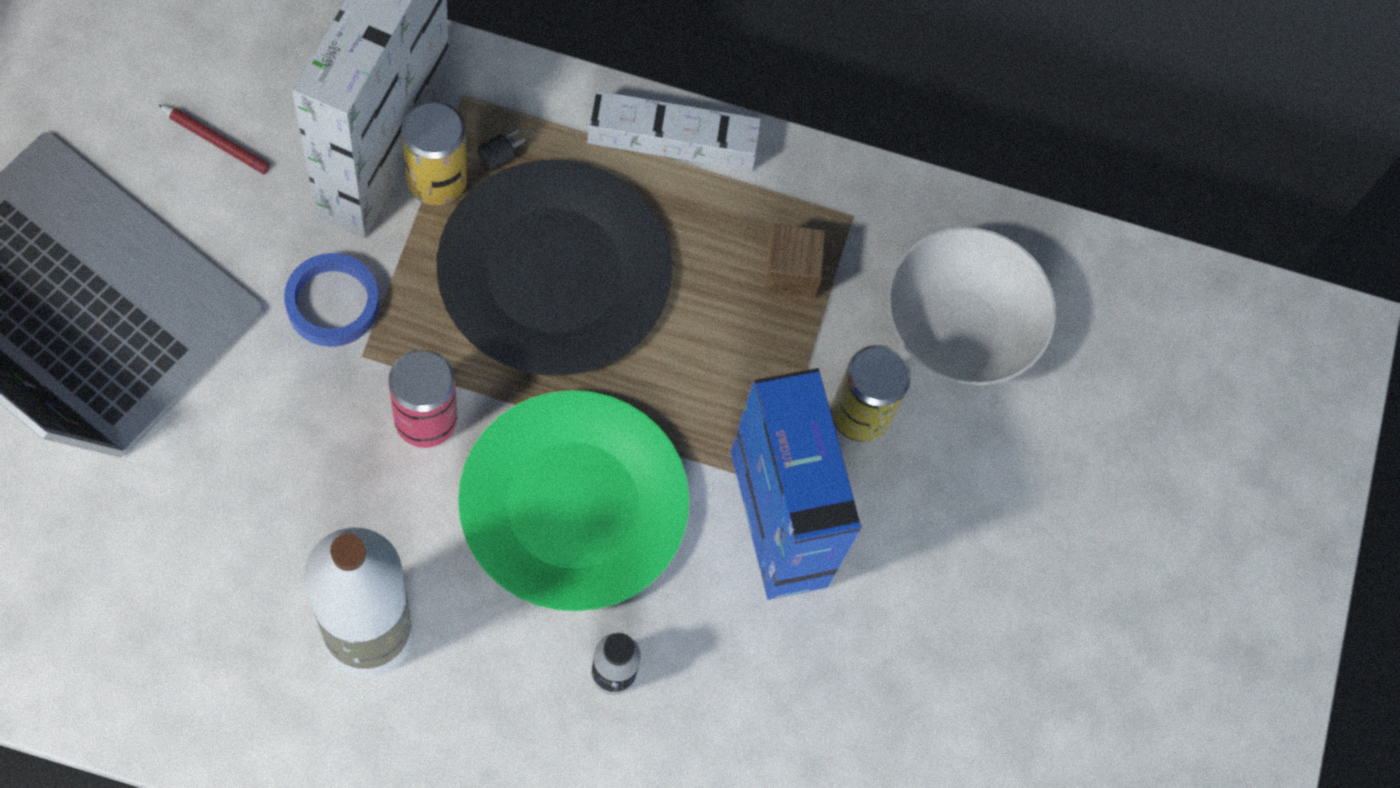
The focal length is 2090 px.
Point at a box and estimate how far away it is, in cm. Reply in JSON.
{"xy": [367, 102], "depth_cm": 204.0}
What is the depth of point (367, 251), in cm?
225.2
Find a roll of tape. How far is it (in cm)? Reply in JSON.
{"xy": [324, 266], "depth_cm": 222.6}
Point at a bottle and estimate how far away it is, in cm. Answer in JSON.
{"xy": [615, 663], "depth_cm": 201.3}
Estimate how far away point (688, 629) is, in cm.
214.0
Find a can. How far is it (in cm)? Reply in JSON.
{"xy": [423, 398], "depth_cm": 207.1}
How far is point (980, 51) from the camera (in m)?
2.618
